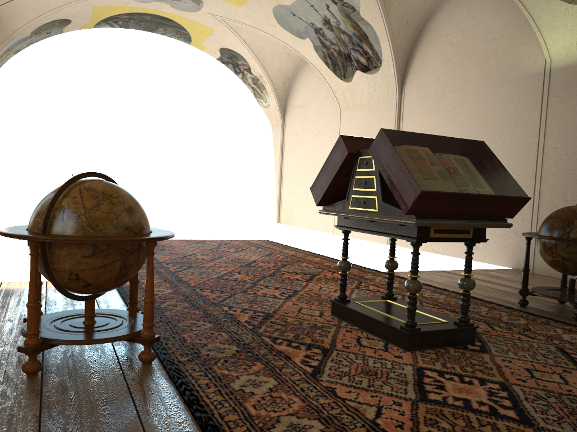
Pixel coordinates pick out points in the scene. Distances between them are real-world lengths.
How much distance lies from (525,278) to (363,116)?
32.5 feet

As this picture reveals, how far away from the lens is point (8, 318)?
4852mm

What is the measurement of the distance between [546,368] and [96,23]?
19.3 meters

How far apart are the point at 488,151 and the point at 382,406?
111 inches

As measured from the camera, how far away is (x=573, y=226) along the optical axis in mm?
6111

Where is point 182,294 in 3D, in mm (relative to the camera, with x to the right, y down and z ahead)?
(-1319, 852, 6202)

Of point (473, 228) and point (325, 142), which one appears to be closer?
point (473, 228)

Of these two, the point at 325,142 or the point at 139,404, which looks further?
the point at 325,142

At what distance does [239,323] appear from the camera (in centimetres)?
501

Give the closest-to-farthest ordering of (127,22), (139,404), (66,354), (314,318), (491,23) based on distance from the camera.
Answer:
(139,404), (66,354), (314,318), (491,23), (127,22)

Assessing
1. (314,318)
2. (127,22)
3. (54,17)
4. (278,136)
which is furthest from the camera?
(278,136)

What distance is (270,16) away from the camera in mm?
15825

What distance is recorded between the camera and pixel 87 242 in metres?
3.35

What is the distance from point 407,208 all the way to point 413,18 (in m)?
10.7

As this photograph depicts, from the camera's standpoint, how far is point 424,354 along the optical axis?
4.30 m

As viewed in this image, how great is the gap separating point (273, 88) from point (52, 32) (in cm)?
838

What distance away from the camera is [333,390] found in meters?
3.42

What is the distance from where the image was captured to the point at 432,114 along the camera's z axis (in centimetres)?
1292

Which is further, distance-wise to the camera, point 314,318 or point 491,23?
point 491,23

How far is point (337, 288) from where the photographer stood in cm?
717

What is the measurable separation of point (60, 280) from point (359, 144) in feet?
9.94

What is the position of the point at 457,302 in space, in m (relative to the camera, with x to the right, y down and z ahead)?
(2.22, 1.01, 6.57)

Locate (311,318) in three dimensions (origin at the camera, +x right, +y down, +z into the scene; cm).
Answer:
(25, 99, 537)
